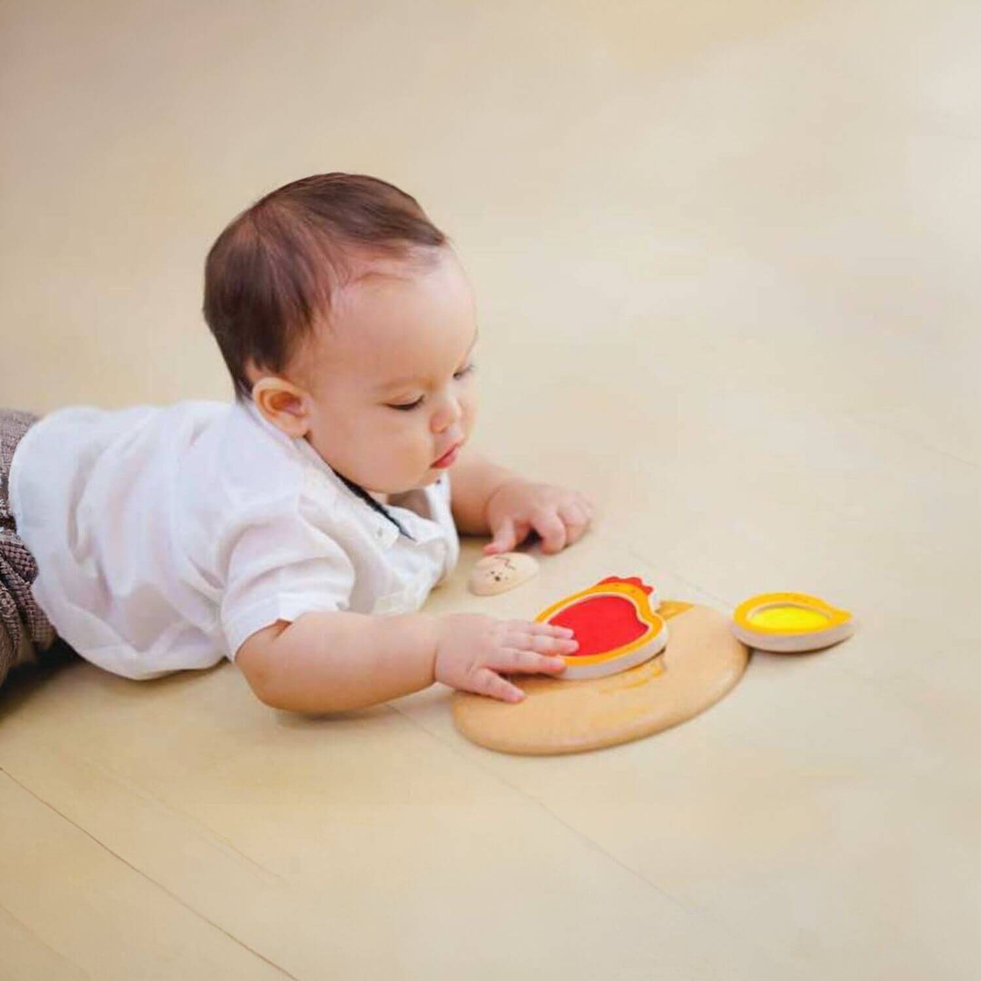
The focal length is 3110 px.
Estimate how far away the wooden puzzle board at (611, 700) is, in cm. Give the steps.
Opposite edges: (467, 740), (730, 620)
Real span ≈ 15.1 cm
Apparent span = √((730 - 467)² + (740 - 620)²) = 289 px
Distance from the camera = focal length · real span / apparent span = 3110 · 15.1 / 289 = 162.5 cm
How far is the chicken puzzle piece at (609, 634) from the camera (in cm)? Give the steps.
Opposite edges: (562, 674), (666, 627)
Real span ≈ 6.2 cm
Apparent span = √((666 - 562)² + (674 - 627)²) = 114 px
Distance from the camera = focal length · real span / apparent span = 3110 · 6.2 / 114 = 169.1 cm
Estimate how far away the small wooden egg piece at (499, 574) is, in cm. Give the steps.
Opposite edges: (468, 580), (538, 567)
Real span ≈ 4.1 cm
Apparent span = √((538 - 468)² + (580 - 567)²) = 71 px
Distance from the camera = focal length · real span / apparent span = 3110 · 4.1 / 71 = 179.6 cm
